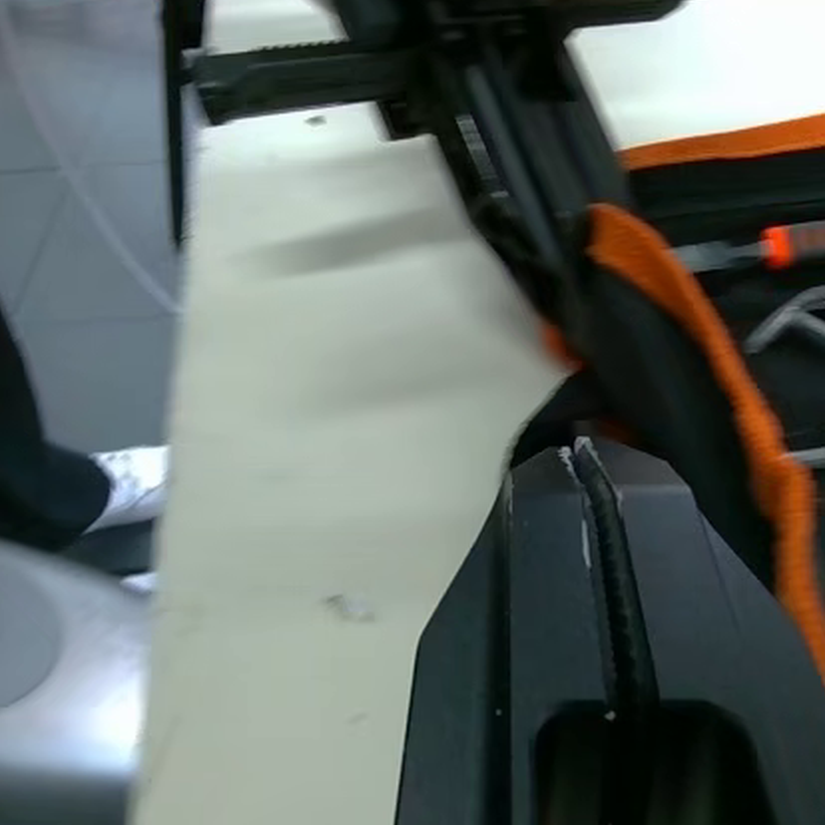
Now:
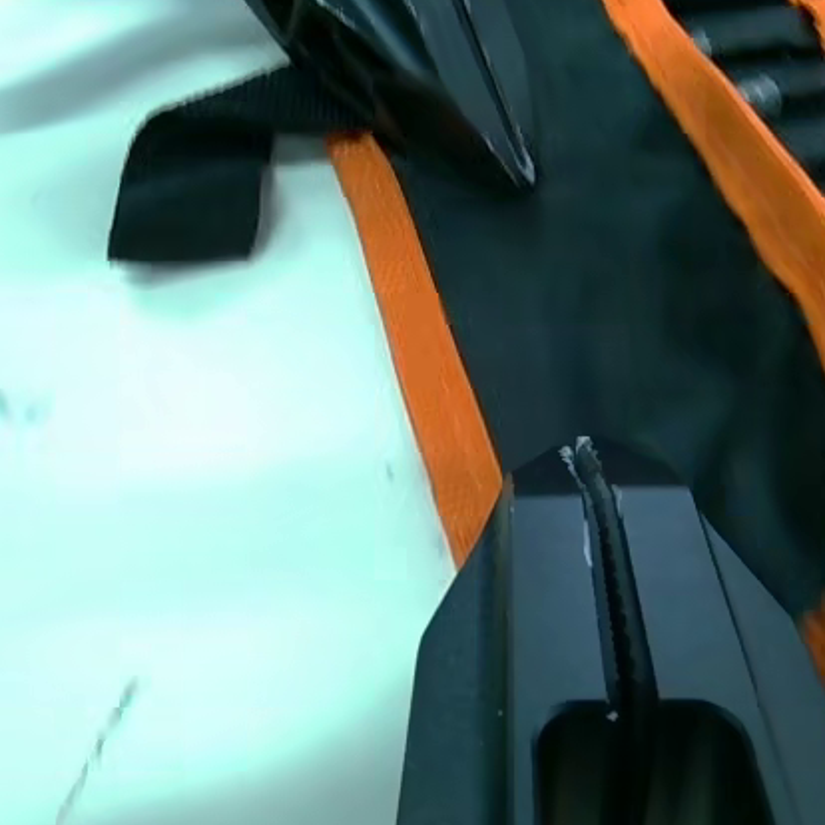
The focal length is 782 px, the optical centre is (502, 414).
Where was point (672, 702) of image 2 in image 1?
on the gripper
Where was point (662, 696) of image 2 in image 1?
on the gripper
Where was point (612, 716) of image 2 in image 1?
on the gripper
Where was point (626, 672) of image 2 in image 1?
on the gripper
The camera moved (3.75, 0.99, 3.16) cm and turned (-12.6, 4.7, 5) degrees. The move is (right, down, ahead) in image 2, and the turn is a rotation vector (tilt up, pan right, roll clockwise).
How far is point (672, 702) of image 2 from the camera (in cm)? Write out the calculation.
In image 1: it moves with the camera, so can't triangulate
Depth ≈ 5.8 cm
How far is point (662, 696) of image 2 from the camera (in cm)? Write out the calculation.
In image 1: it moves with the camera, so can't triangulate
Depth ≈ 5.8 cm
